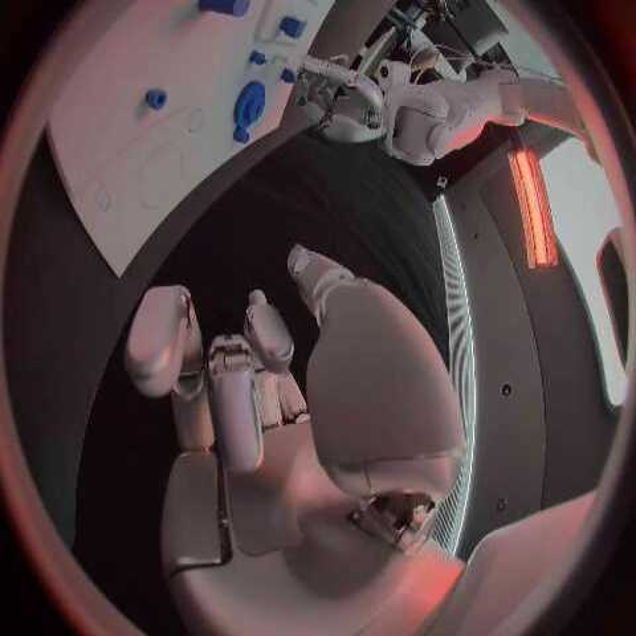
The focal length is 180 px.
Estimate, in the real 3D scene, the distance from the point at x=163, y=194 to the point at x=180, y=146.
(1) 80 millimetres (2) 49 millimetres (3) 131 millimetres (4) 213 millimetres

(2) 49 millimetres

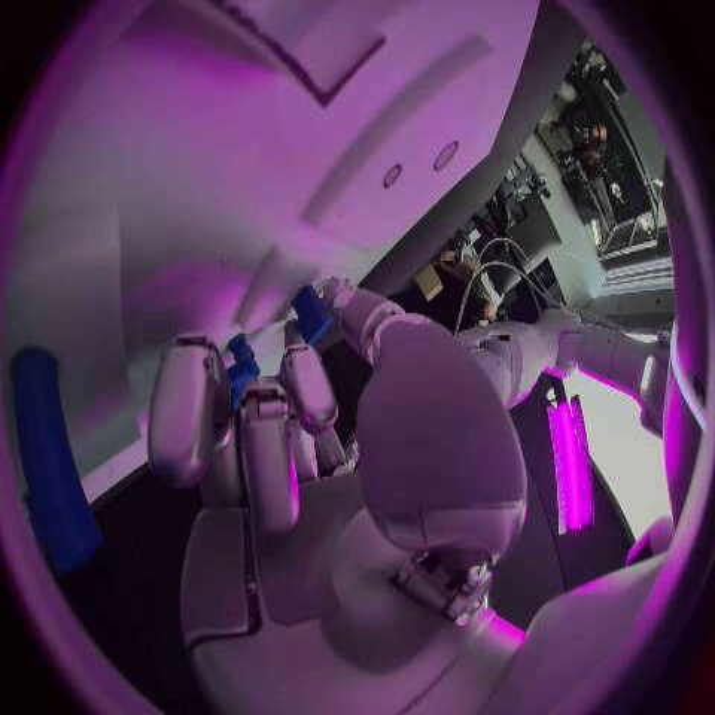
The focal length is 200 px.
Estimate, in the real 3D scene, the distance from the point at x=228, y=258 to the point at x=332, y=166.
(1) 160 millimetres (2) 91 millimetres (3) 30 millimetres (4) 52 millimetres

(4) 52 millimetres

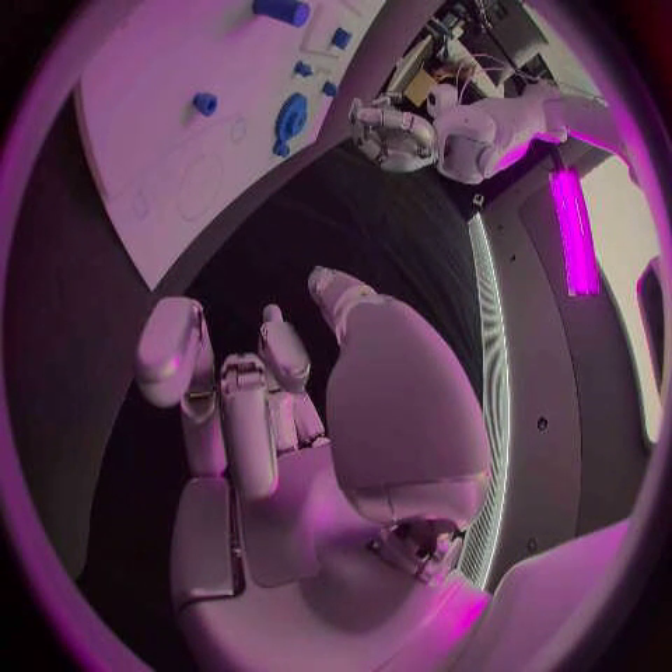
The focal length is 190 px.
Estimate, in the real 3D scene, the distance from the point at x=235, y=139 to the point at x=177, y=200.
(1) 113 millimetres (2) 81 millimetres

(2) 81 millimetres

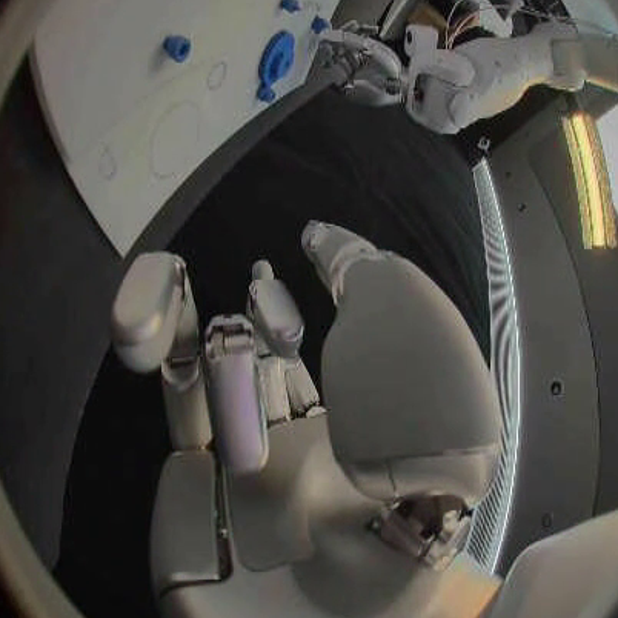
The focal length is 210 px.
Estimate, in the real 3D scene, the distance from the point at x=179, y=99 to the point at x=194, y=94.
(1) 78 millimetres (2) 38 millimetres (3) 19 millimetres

(3) 19 millimetres

